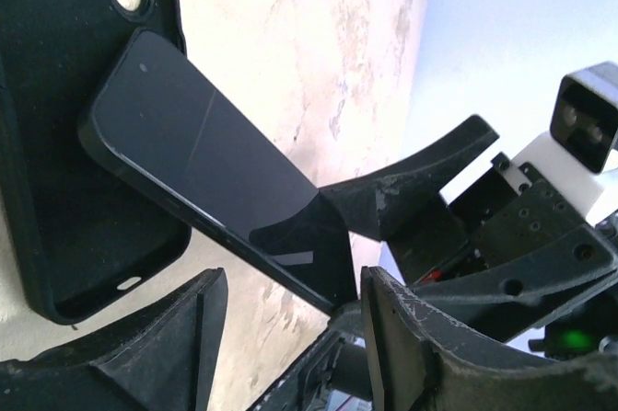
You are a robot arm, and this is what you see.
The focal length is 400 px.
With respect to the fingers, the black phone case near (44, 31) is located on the left.
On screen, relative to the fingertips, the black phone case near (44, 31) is higher.
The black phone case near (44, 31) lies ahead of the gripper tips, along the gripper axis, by 41 millimeters.
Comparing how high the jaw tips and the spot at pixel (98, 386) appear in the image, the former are higher.
